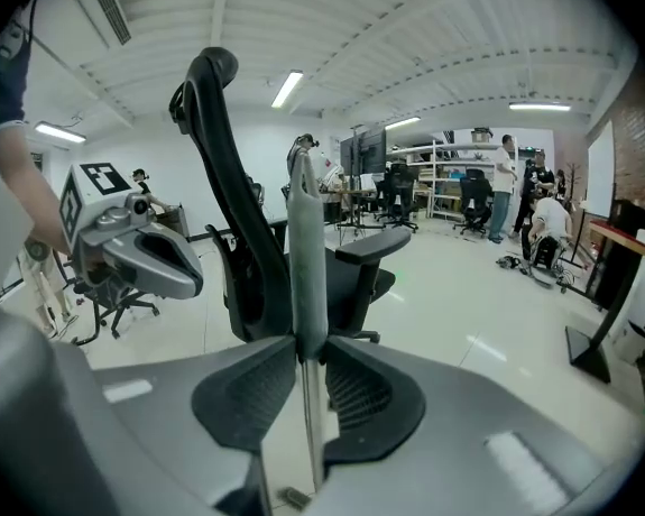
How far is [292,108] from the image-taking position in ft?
9.756

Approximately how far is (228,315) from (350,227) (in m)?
2.617

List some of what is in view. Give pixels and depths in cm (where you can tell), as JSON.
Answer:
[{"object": "broom", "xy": [306, 252]}, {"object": "black office chair", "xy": [243, 264], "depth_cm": 40.7}]

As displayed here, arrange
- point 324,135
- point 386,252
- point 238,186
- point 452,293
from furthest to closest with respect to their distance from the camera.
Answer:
1. point 324,135
2. point 452,293
3. point 386,252
4. point 238,186

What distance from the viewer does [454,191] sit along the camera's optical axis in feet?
11.189

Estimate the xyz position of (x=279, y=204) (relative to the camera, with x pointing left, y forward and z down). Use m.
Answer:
(0.986, 3.768, -1.246)

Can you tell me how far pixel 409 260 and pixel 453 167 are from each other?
358.7cm

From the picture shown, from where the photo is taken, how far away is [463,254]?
181.6cm

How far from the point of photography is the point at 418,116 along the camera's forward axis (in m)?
3.363

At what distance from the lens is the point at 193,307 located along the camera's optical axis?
3.538 ft

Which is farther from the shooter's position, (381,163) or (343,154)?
(343,154)

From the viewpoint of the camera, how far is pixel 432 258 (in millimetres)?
1755

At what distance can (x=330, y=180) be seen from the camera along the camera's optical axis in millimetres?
2189

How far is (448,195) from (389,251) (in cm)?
454.9

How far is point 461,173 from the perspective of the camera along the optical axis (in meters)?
3.007

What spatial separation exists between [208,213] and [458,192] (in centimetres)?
569.1

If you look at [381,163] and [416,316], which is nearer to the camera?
[416,316]

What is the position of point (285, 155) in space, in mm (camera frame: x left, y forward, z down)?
(826, 3476, -2361)
